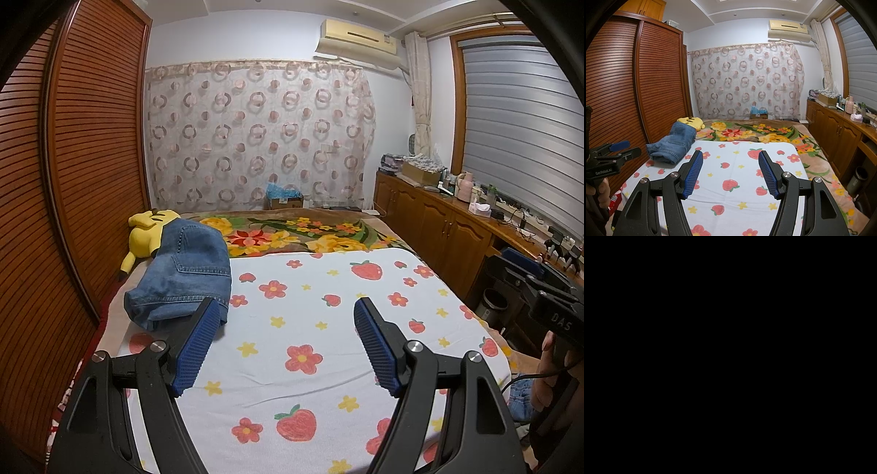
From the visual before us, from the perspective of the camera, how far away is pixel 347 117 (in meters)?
1.78

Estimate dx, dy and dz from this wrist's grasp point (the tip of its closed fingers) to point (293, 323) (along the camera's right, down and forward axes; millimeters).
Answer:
(12, 87, 212)

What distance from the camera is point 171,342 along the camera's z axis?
7.7cm

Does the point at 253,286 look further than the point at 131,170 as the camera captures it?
No

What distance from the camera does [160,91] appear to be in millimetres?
1437

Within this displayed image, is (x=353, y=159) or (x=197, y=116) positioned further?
(x=353, y=159)

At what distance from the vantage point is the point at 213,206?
2.00 meters

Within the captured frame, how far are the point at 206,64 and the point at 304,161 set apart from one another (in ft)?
4.30

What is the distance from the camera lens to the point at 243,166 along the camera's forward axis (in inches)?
74.14

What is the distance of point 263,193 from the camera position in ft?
6.61

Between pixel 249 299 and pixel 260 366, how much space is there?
5.60 inches

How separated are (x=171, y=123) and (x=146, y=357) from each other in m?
2.13

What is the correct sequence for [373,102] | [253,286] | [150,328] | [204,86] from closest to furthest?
[150,328]
[253,286]
[204,86]
[373,102]

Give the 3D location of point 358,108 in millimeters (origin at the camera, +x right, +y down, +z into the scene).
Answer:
(670, -1283, 1747)

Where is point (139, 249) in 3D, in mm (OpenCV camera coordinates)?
(-628, 13, 830)

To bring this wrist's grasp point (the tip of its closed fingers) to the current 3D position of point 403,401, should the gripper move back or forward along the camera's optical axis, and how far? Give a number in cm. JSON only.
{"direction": "back", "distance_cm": 8.1}

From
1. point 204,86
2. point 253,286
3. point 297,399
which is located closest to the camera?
point 297,399

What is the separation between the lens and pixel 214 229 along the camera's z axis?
17.63 inches

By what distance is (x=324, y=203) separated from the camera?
83.38 inches

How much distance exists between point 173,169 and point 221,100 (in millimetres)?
757

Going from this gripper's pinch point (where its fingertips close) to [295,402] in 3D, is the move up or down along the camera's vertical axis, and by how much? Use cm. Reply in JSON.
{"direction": "down", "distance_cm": 15.3}

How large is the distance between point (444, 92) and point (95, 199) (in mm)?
2582

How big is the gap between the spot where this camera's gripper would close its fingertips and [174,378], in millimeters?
79

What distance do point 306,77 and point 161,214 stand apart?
5.402ft

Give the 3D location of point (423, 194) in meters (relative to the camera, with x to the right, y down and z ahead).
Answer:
(1.041, -0.396, 1.468)

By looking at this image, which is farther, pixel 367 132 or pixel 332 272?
pixel 367 132

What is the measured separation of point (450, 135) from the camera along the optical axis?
141.5 centimetres
